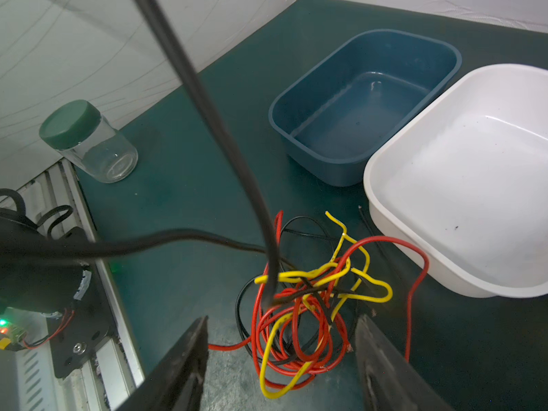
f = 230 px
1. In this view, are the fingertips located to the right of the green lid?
Yes.
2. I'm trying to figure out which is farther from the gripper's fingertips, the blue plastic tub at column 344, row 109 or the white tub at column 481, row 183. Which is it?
blue plastic tub
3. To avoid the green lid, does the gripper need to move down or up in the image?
down
